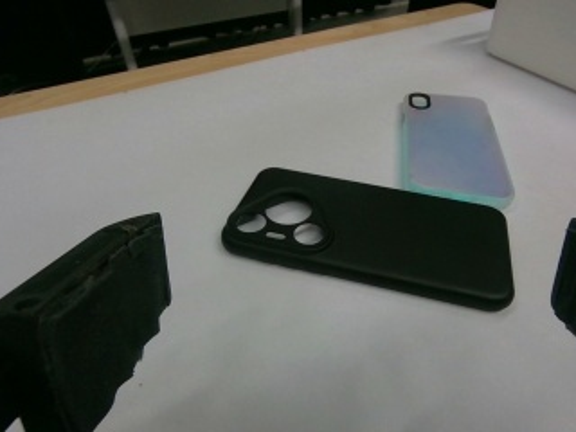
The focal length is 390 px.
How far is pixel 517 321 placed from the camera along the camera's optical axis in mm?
190

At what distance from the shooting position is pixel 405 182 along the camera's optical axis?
274 millimetres

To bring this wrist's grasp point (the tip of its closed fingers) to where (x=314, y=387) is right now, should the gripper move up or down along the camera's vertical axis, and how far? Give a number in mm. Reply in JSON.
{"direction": "down", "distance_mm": 68}

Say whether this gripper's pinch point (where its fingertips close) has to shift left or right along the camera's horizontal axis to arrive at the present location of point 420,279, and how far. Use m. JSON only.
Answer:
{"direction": "right", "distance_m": 0.050}

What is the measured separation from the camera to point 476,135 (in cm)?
31.2

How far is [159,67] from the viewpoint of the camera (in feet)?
1.56

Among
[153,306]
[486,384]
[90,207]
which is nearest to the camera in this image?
[153,306]

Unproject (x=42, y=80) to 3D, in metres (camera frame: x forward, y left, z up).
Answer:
(1.637, 0.968, 0.539)

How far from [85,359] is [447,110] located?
0.35 m

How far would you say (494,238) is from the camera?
219 mm

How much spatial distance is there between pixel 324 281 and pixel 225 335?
59mm

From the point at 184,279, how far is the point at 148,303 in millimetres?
142

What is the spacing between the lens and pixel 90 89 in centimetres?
43.6

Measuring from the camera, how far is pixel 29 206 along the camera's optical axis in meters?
0.27

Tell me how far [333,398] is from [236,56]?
43.9 cm

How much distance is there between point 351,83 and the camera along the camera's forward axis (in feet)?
1.29

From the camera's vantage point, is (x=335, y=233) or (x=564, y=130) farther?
(x=564, y=130)

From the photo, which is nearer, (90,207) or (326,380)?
(326,380)

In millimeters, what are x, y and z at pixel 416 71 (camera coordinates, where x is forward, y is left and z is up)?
(411, -139, 157)

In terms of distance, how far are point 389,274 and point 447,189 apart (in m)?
0.09

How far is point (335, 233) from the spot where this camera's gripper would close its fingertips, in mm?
116

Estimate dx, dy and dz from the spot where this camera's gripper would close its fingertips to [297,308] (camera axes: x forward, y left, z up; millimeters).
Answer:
(91, 15, -40)

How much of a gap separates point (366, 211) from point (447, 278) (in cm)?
6.4

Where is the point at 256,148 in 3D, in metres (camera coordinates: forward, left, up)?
(0.311, 0.024, 0.053)

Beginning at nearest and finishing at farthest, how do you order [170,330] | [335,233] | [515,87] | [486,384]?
1. [486,384]
2. [170,330]
3. [335,233]
4. [515,87]

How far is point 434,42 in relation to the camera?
0.47 metres

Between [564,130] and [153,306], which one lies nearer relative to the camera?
[153,306]
